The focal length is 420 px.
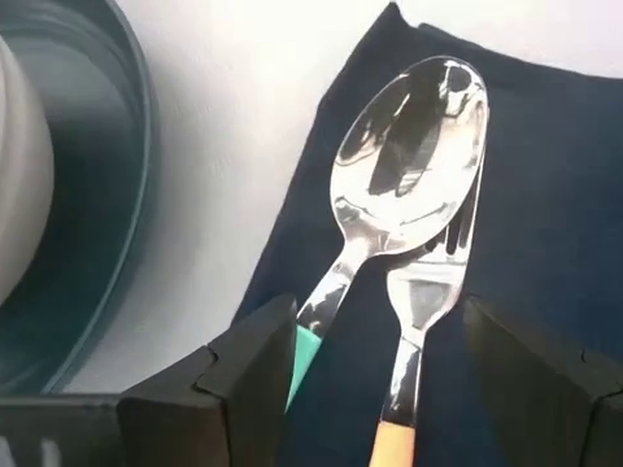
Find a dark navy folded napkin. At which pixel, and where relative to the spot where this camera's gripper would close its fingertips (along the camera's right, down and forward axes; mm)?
(597, 221), offset (66, -23, 9)

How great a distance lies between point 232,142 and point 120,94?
2.06 inches

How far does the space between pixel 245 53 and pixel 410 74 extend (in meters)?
0.070

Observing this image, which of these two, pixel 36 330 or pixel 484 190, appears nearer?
pixel 484 190

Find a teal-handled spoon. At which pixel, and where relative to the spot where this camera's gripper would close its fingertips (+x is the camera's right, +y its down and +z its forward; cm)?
(409,123), offset (1.4, -5.4, 2.6)

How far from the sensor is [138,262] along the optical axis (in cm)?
15.9

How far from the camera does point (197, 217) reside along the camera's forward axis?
15.8cm

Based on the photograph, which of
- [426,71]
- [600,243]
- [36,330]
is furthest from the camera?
[36,330]

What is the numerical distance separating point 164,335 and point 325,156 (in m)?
0.083

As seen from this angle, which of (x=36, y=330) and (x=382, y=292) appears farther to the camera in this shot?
(x=36, y=330)

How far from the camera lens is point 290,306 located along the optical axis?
0.322 feet

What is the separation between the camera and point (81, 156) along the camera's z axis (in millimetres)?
170

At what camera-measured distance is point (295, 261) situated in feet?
0.453

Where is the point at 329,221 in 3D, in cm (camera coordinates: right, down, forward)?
(0.6, -0.4, 13.7)

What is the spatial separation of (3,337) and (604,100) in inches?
8.85

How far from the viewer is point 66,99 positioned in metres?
0.179

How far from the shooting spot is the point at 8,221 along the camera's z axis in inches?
5.04

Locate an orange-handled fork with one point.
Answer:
[422, 305]

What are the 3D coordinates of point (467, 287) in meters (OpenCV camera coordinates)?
(0.047, 0.016, 0.123)

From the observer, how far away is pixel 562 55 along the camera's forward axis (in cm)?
13.6
